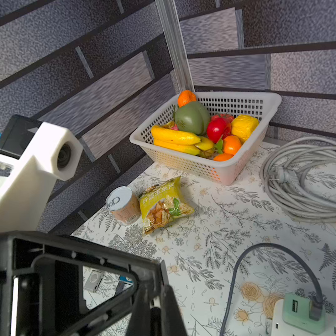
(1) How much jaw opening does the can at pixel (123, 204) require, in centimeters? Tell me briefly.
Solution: Measured across, the can at pixel (123, 204) comes to 7.1 centimeters.
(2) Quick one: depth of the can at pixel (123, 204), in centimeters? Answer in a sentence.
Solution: Relative to the camera, the can at pixel (123, 204) sits at a depth of 51.1 centimeters.
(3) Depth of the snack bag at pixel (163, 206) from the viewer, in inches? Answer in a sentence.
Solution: The range from the camera to the snack bag at pixel (163, 206) is 19.1 inches.
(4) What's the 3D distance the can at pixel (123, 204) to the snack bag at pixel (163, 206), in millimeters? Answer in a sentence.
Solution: A straight line from the can at pixel (123, 204) to the snack bag at pixel (163, 206) would be 98 millimeters long.
